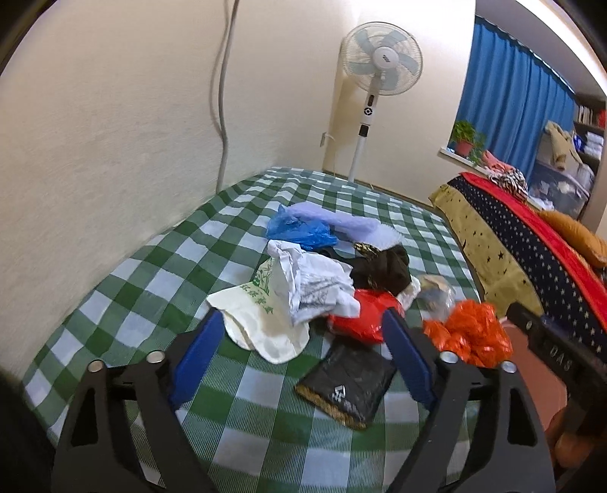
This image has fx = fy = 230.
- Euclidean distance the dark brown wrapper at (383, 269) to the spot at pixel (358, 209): 27 cm
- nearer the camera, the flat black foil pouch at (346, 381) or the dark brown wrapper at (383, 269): the flat black foil pouch
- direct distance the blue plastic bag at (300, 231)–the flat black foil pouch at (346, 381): 19 cm
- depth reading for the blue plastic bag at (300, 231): 30 cm
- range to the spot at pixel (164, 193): 26 cm
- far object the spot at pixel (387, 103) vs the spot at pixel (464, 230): the spot at pixel (387, 103)
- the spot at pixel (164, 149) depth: 23 cm
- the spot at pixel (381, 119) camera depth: 128 cm
